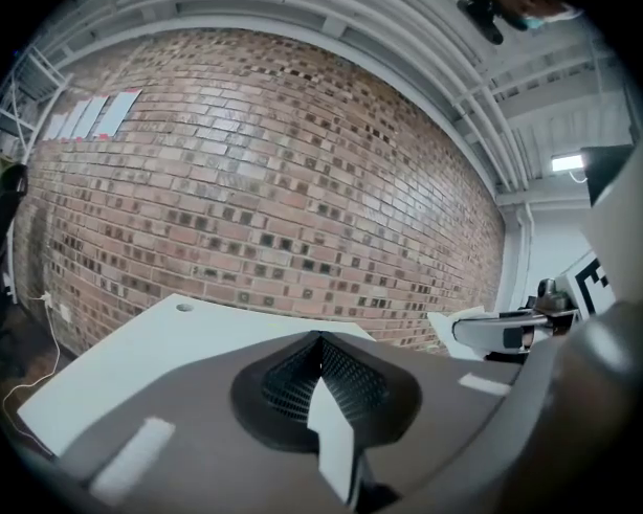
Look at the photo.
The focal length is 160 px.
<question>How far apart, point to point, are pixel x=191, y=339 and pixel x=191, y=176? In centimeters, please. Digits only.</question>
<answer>57.2</answer>
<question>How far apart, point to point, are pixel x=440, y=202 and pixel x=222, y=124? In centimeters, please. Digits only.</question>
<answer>136.6</answer>
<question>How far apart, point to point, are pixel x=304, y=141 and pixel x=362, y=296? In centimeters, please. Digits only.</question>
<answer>77.6</answer>
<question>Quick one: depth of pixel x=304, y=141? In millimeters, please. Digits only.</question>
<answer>599</answer>
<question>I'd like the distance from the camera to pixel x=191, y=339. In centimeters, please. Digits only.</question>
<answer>29.3</answer>
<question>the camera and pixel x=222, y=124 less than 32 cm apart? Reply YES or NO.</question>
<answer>NO</answer>
